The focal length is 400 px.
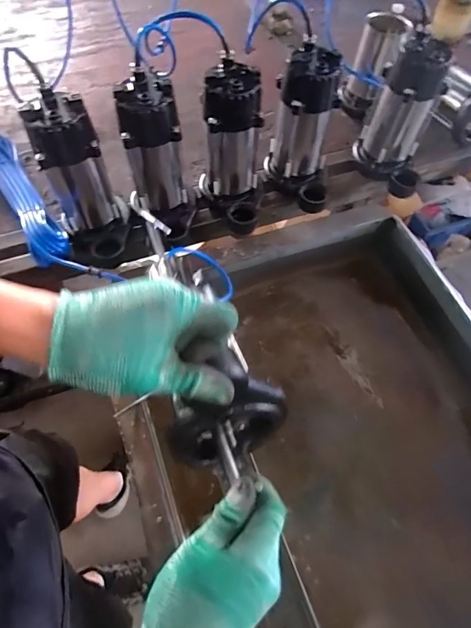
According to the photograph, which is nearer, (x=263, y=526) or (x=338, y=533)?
(x=263, y=526)

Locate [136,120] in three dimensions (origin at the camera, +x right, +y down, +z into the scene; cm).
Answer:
(-14.0, -27.4, 57.0)

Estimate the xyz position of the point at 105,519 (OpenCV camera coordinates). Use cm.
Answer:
(-38.2, 60.3, 118.1)

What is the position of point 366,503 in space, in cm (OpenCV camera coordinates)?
(23.7, 34.4, 73.0)

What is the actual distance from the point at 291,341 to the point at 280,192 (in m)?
0.28

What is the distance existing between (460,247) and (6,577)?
5.550 feet

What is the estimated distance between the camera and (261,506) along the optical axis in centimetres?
31.5

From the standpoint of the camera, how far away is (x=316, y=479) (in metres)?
0.64

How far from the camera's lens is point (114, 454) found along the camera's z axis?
46.50 inches

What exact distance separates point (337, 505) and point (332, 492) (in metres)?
0.02

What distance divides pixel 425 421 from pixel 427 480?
0.10 metres

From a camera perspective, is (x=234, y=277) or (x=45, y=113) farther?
(x=234, y=277)

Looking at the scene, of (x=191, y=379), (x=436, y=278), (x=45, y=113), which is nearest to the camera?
(x=191, y=379)

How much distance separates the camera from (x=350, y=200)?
0.84 meters

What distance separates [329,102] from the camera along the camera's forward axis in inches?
25.13

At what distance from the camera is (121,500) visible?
47.33 inches

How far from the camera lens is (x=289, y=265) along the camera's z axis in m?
0.83

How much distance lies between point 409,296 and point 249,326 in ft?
1.03

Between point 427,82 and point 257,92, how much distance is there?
0.28 metres

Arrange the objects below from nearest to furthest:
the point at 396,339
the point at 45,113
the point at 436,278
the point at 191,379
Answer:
the point at 191,379 < the point at 45,113 < the point at 436,278 < the point at 396,339

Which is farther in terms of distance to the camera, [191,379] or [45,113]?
[45,113]

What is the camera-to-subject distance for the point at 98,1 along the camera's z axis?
3.644ft

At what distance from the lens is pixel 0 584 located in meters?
0.32
